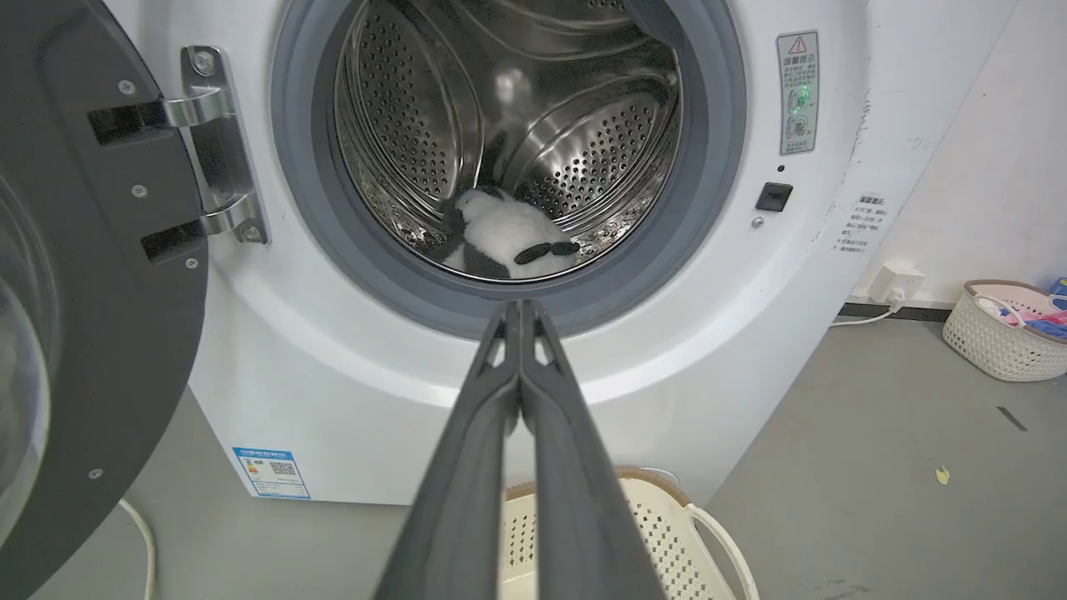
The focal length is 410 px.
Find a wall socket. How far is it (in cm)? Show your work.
Pixel: (898, 276)
Opposite edges: (884, 303), (907, 266)
Size in pixels = sqrt((907 - 884)^2 + (303 - 266)^2) = 44 px
Physical size: about 10.3 cm
Depth = focal length * physical size / size in pixels = 410 * 10.3 / 44 = 96.0 cm
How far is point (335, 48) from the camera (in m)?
0.265
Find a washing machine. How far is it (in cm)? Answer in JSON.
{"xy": [250, 138], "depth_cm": 28.8}
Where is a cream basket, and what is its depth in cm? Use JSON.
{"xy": [668, 515], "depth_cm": 46.0}
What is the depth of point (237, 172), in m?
0.297
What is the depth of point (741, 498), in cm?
61.0
